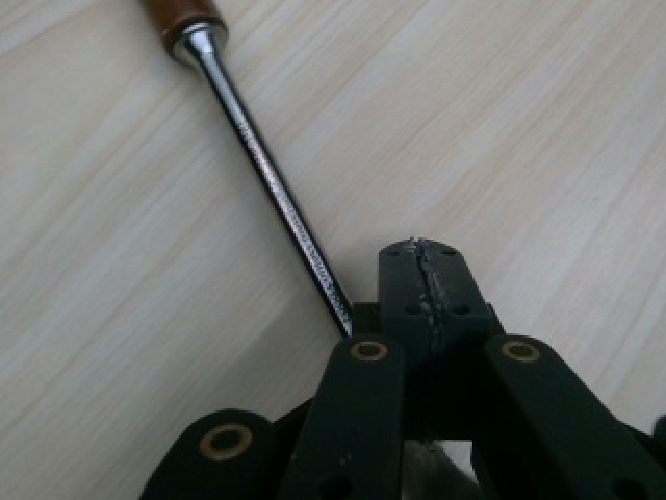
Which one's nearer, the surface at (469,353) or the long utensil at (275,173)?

surface at (469,353)

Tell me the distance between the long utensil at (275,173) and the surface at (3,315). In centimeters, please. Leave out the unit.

7.4

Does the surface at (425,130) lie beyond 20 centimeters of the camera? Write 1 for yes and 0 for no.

0

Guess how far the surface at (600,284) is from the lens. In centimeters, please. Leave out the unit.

12.0

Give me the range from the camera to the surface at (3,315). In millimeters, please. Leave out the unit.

116

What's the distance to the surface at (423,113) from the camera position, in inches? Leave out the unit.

5.2

